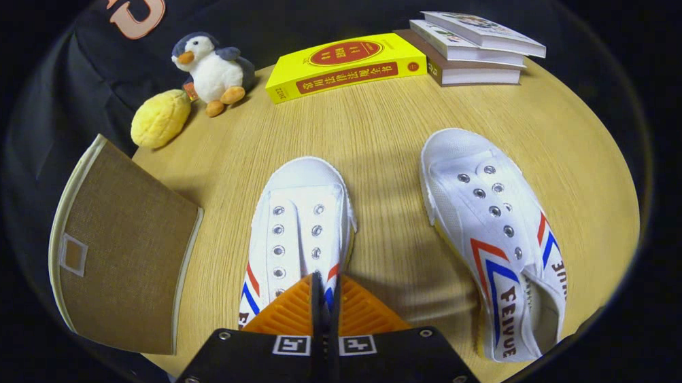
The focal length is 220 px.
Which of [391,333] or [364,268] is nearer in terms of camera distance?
[391,333]

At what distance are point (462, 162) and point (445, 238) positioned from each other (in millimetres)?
68

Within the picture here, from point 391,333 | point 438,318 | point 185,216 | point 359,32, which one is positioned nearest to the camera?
point 391,333

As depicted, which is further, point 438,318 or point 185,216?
point 185,216

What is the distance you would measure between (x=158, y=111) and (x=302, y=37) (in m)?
0.429

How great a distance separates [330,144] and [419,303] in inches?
8.38

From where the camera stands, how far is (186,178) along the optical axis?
302 mm

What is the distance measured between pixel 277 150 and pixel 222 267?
179 mm

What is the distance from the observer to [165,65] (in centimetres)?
47.6

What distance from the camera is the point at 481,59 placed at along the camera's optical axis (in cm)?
23.3

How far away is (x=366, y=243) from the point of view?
18.4 centimetres

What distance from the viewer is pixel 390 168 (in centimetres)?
22.1

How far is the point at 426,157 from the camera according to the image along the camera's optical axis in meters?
0.172

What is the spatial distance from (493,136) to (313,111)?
24.5 centimetres

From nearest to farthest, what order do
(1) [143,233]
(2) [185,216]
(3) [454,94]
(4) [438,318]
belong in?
(4) [438,318], (1) [143,233], (2) [185,216], (3) [454,94]

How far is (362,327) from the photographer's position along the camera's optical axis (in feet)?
0.277

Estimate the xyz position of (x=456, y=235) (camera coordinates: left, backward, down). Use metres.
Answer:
(-0.077, -0.132, 0.034)

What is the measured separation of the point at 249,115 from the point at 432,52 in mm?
339

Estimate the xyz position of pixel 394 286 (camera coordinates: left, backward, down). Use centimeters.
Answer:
(-4.3, -15.6, 8.4)

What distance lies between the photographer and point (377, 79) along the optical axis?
313mm

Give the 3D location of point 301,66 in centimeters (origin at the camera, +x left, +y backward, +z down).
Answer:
(6.5, -32.8, -25.0)

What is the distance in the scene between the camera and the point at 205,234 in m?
0.231

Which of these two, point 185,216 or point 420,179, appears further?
point 185,216
